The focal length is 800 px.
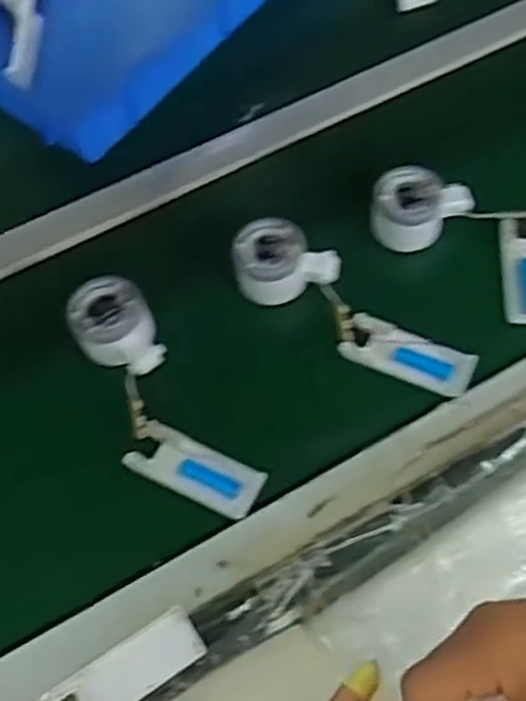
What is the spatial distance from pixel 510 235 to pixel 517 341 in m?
0.103

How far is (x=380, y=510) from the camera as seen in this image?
600 millimetres

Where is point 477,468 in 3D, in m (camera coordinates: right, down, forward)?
(0.165, 0.091, 0.604)

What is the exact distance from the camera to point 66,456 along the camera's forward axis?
2.711ft

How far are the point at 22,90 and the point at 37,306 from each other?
0.208 m

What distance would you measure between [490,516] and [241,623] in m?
0.200

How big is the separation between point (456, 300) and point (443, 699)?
1.361 feet

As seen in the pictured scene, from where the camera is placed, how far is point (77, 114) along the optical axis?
0.794 metres

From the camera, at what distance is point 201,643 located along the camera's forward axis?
56.1 centimetres

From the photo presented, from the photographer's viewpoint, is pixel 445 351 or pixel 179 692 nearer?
pixel 179 692

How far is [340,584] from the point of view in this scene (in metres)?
0.573

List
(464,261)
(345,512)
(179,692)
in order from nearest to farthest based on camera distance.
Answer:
(179,692) → (345,512) → (464,261)

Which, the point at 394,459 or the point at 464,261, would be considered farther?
the point at 464,261

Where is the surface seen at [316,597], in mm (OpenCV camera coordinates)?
(39, 178, 571)

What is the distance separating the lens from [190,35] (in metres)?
0.821

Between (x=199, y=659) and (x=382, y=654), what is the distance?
12.7 centimetres

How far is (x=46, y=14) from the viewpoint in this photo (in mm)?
834

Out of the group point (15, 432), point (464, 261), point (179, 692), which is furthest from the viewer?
point (15, 432)

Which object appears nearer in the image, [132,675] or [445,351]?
[132,675]

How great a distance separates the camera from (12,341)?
32.17 inches

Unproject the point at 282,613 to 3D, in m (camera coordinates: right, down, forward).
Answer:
(0.014, 0.188, 0.571)

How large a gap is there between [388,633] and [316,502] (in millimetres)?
109

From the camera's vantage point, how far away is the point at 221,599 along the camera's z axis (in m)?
0.587
